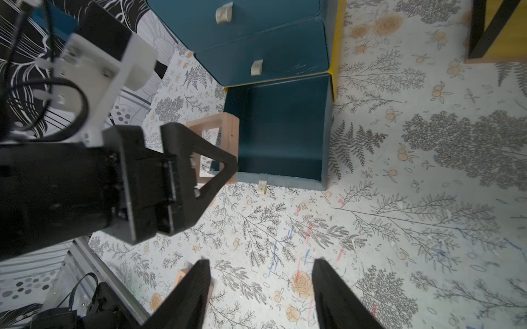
Quick one: fingertip distance to the pinkish-tan brooch box at [225, 125]? Answer: 14.0 centimetres
